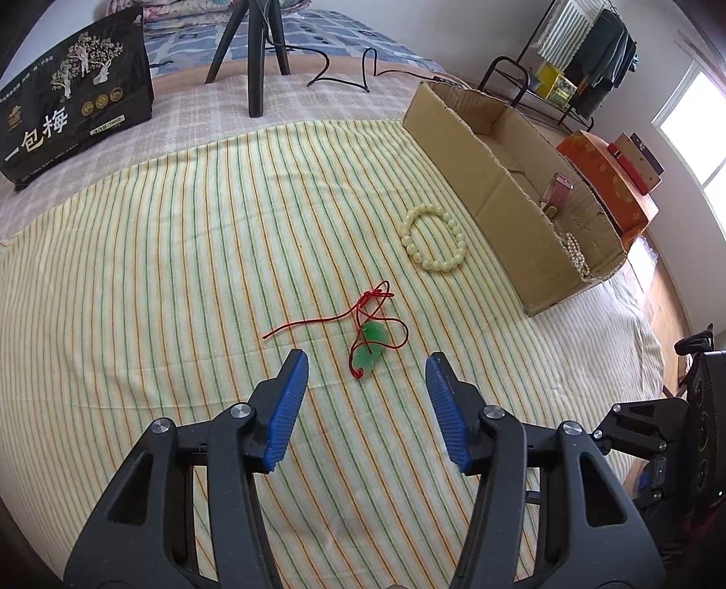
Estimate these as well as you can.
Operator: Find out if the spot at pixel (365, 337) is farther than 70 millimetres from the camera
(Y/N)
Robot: Y
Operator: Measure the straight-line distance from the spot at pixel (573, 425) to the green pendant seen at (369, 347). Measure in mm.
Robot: 113 millimetres
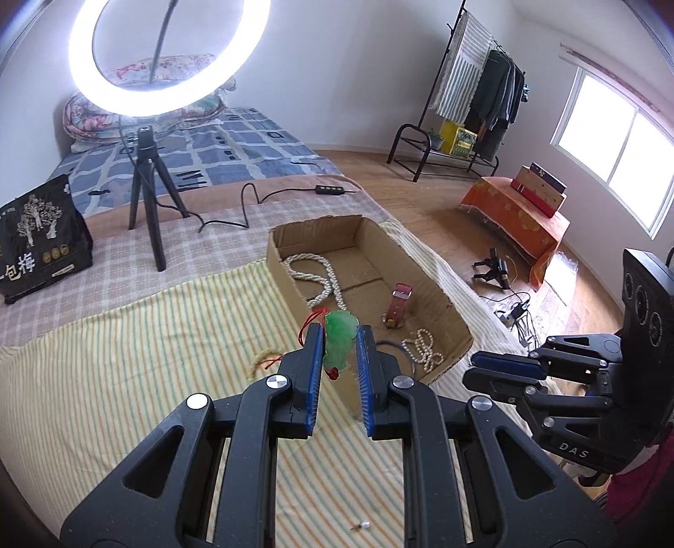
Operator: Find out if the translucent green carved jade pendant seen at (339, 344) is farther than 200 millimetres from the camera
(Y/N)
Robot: N
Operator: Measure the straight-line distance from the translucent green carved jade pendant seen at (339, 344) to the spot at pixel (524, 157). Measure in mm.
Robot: 3214 millimetres
